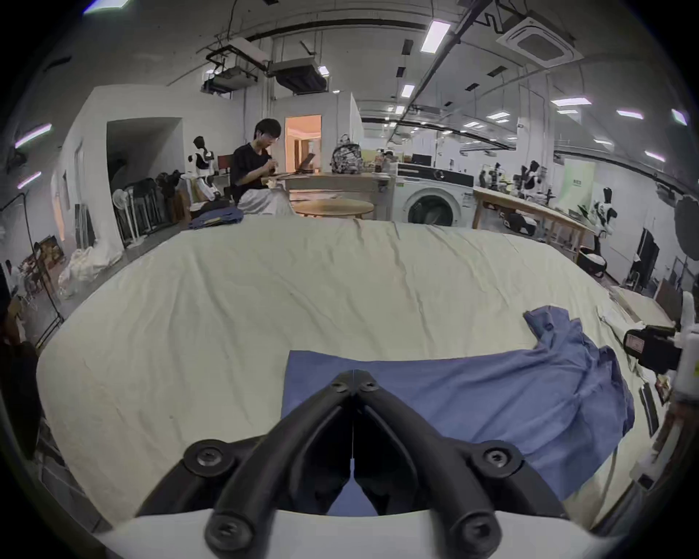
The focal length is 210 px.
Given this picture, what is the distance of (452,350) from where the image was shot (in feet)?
0.97

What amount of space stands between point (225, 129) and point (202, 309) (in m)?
6.15

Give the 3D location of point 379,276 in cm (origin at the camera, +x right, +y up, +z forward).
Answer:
(6.9, 0.8, 47.3)

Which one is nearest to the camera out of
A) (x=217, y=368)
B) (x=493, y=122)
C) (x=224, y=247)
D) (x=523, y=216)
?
(x=217, y=368)

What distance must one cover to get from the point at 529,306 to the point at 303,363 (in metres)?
0.52

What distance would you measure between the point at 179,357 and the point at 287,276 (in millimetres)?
280

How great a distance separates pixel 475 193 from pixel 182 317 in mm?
1742

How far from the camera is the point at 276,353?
279 millimetres

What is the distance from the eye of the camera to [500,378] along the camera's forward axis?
242 millimetres

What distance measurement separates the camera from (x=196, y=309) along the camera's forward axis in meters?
0.33

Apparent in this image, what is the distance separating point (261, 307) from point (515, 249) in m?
0.94

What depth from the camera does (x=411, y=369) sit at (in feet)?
0.88

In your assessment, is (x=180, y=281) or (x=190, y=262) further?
(x=190, y=262)

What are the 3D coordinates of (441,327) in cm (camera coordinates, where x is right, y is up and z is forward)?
(16.2, -8.5, 33.9)

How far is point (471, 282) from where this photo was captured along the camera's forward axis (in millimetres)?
465

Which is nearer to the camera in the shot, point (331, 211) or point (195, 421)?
point (195, 421)

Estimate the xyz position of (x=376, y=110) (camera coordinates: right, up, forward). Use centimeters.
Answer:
(98.3, 632.3, 603.0)

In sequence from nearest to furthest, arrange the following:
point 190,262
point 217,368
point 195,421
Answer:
point 195,421, point 217,368, point 190,262

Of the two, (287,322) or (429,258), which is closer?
(287,322)

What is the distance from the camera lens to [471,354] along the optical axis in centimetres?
28.7

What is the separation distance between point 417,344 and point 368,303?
0.12 meters

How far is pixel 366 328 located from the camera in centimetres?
33.6

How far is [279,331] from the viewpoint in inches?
12.41
